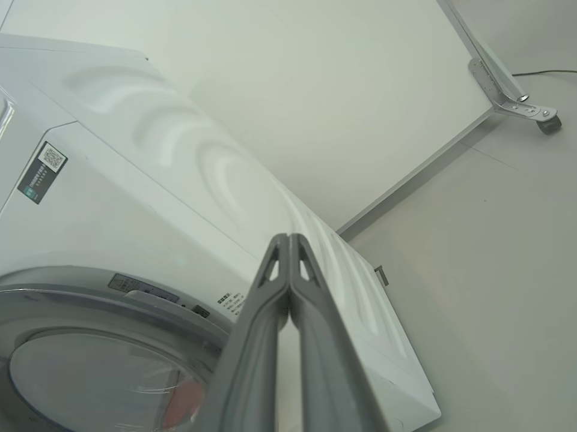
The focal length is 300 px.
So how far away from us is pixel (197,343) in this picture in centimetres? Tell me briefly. Measured from the camera, pixel (197,343) is 30.3 cm away.
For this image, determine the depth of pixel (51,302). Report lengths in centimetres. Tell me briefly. Measured from the camera, pixel (51,302) is 26.3 cm away.
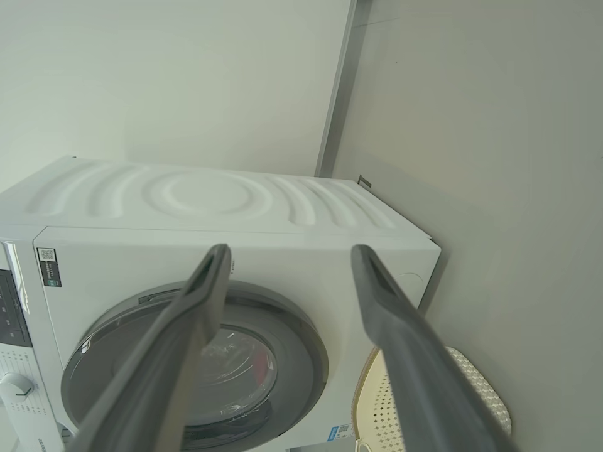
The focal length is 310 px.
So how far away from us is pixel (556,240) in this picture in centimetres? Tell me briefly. Measured from the camera, pixel (556,240) is 42.0 cm away.
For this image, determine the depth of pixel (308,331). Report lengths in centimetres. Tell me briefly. Measured from the camera, pixel (308,331) is 50.3 cm away.
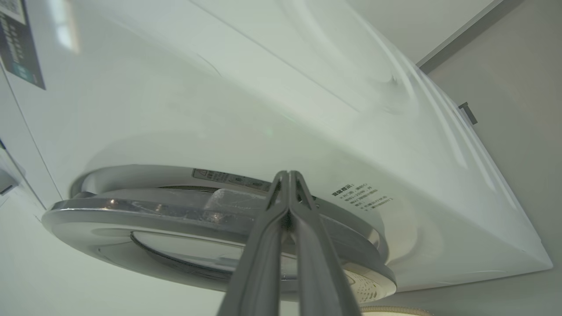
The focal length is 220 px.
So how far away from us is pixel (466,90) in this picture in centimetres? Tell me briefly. Measured from the camera, pixel (466,90) is 55.6 cm away.
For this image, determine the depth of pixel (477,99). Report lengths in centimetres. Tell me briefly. Measured from the camera, pixel (477,99) is 52.0 cm away.
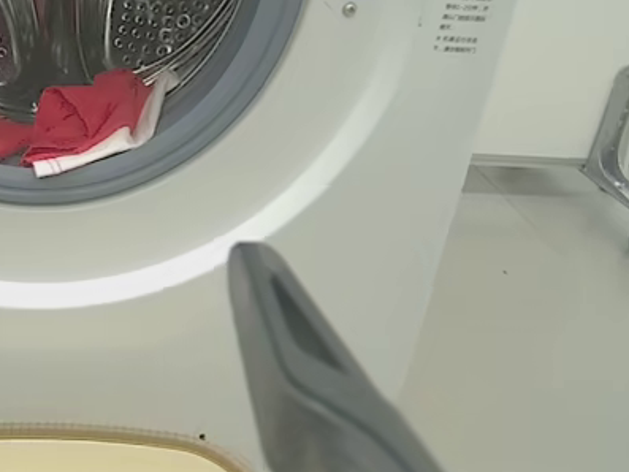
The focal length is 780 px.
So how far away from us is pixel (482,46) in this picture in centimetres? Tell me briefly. Measured from the camera, pixel (482,46) is 51.6 cm away.
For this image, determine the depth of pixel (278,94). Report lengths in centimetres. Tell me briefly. Measured from the camera, pixel (278,94) is 51.8 cm away.
